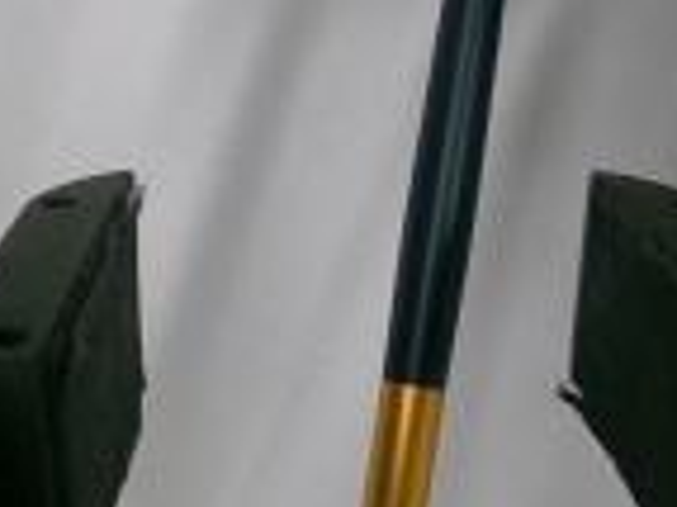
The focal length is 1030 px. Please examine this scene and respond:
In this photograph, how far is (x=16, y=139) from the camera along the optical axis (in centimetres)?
16.9

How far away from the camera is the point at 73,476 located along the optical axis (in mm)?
79

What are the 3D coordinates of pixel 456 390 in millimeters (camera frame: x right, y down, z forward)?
(21, 24, 181)

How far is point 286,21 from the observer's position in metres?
0.176

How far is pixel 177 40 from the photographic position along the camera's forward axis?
6.81 inches

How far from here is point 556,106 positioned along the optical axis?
0.183m

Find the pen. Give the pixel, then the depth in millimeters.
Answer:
(447, 168), 100 millimeters

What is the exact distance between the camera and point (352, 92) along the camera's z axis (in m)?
0.177

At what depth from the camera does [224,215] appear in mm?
175

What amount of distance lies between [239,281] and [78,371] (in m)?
0.095

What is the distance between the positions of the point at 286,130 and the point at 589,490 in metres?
0.083

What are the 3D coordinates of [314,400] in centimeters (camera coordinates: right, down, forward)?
(-0.4, 2.5, 17.8)

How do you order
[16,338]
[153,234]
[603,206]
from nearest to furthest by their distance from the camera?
[16,338]
[603,206]
[153,234]

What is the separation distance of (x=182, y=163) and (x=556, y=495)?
0.289ft

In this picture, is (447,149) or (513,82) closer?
(447,149)

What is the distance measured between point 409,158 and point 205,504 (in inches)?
2.72

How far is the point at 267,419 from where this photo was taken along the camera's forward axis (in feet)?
0.579

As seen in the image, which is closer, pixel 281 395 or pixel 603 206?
pixel 603 206
